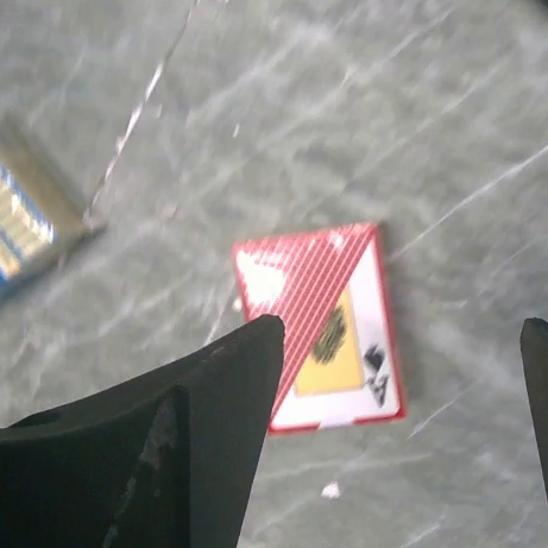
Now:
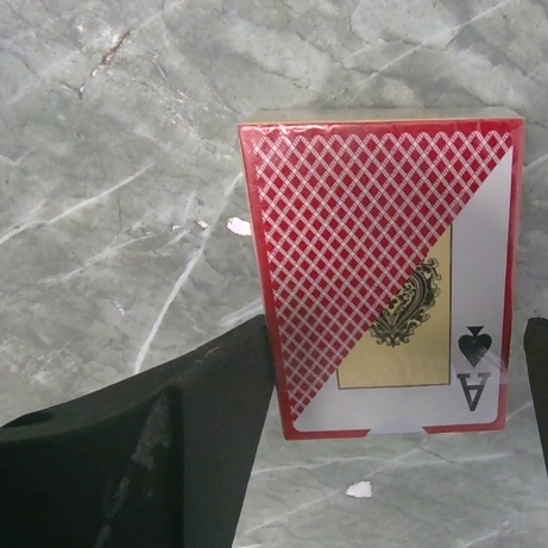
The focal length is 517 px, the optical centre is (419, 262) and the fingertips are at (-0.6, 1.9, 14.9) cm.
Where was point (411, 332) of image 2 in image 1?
[334, 353]
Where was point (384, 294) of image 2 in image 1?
[314, 332]
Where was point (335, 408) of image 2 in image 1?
[295, 411]
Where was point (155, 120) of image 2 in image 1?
[193, 250]
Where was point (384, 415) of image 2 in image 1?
[326, 413]
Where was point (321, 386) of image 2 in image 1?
[285, 397]
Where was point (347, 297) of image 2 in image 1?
[293, 337]
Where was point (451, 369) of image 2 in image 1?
[362, 376]
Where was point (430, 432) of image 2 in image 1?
[357, 423]
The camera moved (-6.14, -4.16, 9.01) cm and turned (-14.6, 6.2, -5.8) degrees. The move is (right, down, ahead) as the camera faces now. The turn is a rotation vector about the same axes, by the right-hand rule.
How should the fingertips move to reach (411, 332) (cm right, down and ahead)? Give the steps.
Match in image 1: (334, 353)
Lens distortion: small
With the camera's turn undone = (334, 353) rotated by (14.6, -6.2, 5.8) degrees = (274, 209)
Parallax in x = 274 - 411 = -137 px
Pixels from centre = 274 - 419 = -145 px
Depth = (focal length · move right - pixels from centre · move ahead) / parallax = (517 · (-6.14) - (-145) · 9.01) / (-137) = (-3174.38 - (-1306.45)) / (-137) = -1867.93 / (-137) = 13.6 cm
Right of the camera = (x - centre x) · depth / focal length = (411 - 419) · 13.6 / 517 = -0.2 cm
Down from the camera = (y - centre y) · depth / focal length = (332 - 262) · 13.6 / 517 = 1.8 cm
From the fingertips = (right, down, depth) - fingertips = (-0.2, 1.8, 13.6) - (-0.6, 1.9, 14.9) = (0.4, -0.1, -1.3) cm
If I closed now, would that point be between the fingertips? maybe
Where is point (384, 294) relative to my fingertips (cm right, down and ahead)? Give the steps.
Match in image 1: (314, 332)
Lens distortion: small
With the camera's turn undone = (314, 332) rotated by (14.6, -6.2, 5.8) degrees = (254, 185)
Parallax in x = 254 - 384 = -130 px
Pixels from centre = 254 - 419 = -165 px
Depth = (focal length · move right - pixels from centre · move ahead) / parallax = (517 · (-6.14) - (-165) · 9.01) / (-130) = (-3174.38 - (-1486.65)) / (-130) = -1687.73 / (-130) = 13.0 cm
Right of the camera = (x - centre x) · depth / focal length = (384 - 419) · 13.0 / 517 = -0.9 cm
Down from the camera = (y - centre y) · depth / focal length = (294 - 262) · 13.0 / 517 = 0.8 cm
From the fingertips = (right, down, depth) - fingertips = (-0.9, 0.8, 13.0) - (-0.6, 1.9, 14.9) = (-0.3, -1.1, -1.9) cm
If I closed now, would that point be between the fingertips? no
